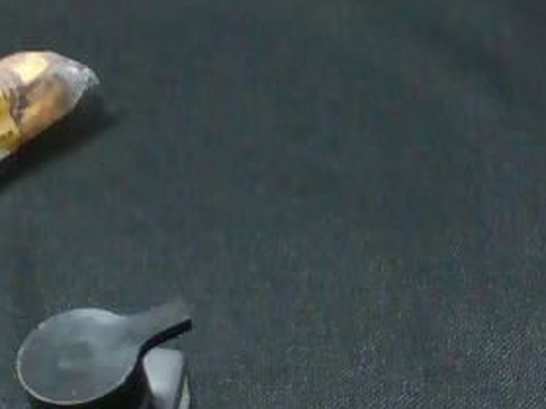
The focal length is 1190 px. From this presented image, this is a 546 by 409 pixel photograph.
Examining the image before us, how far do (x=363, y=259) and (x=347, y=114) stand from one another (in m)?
0.096

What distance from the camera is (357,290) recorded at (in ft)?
1.642

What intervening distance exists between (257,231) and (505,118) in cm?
13.6

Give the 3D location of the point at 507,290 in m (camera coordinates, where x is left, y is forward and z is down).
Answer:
(-0.098, 0.495, 0.036)

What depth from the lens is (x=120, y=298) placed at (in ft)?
1.658

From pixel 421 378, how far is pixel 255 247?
0.101 metres

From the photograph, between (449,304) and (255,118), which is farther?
(255,118)

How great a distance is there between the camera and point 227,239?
526mm

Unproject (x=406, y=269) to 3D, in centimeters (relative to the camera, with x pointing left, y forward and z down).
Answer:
(-5.7, 50.7, 2.8)

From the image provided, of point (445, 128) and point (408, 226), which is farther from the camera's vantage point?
point (445, 128)

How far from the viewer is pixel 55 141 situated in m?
0.580

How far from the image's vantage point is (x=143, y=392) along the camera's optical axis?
0.318 meters

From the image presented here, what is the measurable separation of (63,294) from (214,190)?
87 millimetres

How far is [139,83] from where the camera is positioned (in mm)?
609

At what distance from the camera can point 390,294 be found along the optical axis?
49.7 centimetres

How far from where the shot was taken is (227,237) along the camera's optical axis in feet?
1.729

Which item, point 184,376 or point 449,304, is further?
point 449,304

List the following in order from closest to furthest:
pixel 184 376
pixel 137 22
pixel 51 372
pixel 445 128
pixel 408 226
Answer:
pixel 51 372
pixel 184 376
pixel 408 226
pixel 445 128
pixel 137 22

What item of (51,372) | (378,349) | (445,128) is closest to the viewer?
(51,372)

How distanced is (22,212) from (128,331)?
0.245 meters

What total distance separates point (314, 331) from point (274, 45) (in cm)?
19.4

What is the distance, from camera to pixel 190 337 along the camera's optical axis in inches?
19.19

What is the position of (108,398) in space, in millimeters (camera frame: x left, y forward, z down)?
(42, 303, 50)
